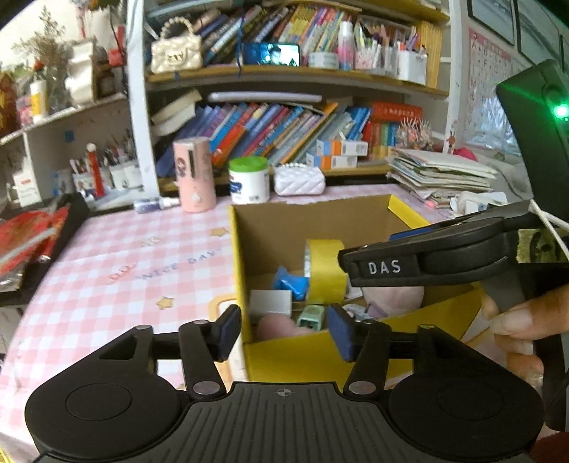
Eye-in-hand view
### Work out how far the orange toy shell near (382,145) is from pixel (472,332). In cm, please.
no orange toy shell in view

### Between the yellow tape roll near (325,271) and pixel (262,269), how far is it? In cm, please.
12.8cm

